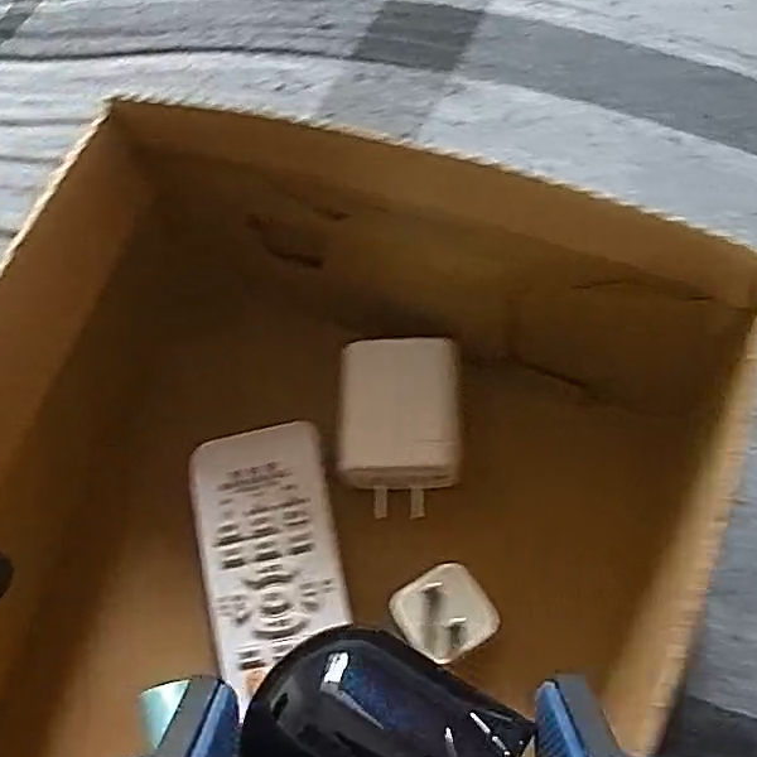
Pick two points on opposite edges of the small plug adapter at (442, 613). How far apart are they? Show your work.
True size ≈ 3.0 cm
Endpoints: (418, 577), (469, 654)
Size in the image = √((469 - 418)² + (654 - 577)²) = 92 px
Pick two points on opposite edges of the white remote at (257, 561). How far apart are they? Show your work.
True size ≈ 5.0 cm
Endpoints: (201, 571), (339, 547)
Size in the image = √((339 - 201)² + (571 - 547)²) = 140 px
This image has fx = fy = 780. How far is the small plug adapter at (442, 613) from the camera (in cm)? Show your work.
Distance from the camera = focal length × true size / size in the image = 780 × 3.0 / 92 = 25.4 cm
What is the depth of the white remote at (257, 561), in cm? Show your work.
Distance from the camera = focal length × true size / size in the image = 780 × 5.0 / 140 = 27.9 cm
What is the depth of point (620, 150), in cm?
32.0
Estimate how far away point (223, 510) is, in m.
0.272
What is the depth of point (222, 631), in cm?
26.4
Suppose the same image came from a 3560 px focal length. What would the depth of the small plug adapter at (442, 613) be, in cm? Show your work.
Distance from the camera = focal length × true size / size in the image = 3560 × 3.0 / 92 = 116.1 cm
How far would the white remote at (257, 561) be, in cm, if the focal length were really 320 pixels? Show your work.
Distance from the camera = focal length × true size / size in the image = 320 × 5.0 / 140 = 11.4 cm
